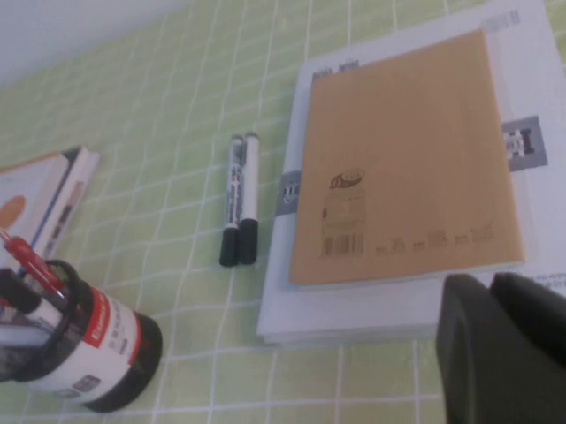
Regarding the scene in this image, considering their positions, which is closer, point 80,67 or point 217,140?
point 217,140

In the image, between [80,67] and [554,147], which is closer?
[554,147]

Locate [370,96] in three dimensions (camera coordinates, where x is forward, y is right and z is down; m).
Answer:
(0.423, 0.074, -0.096)

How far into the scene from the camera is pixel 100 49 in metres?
0.800

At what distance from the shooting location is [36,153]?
0.709 meters

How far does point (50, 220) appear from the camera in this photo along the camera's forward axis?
584mm

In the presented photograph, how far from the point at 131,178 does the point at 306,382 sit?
319 millimetres

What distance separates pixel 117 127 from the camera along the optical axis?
0.644m

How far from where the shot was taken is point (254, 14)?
638 mm

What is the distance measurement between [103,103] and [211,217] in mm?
314

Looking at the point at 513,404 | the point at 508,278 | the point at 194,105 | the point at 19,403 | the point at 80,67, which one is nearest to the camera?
the point at 513,404

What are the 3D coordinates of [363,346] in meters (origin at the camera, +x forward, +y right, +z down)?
(0.340, 0.055, 0.082)

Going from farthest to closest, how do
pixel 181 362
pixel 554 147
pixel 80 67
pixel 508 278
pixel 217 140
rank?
pixel 80 67 → pixel 217 140 → pixel 181 362 → pixel 554 147 → pixel 508 278

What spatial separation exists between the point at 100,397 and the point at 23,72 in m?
0.698

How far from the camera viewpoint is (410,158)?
0.369 meters

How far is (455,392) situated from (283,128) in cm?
40.8

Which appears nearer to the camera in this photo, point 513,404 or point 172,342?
point 513,404

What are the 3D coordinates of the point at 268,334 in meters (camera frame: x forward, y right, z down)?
(0.354, -0.005, 0.077)

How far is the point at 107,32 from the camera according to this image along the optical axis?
2.698 feet

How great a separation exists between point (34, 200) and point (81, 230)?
0.071m

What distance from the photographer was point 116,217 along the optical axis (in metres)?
0.542

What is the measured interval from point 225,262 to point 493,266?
0.205m

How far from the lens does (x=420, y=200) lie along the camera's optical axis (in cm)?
34.6
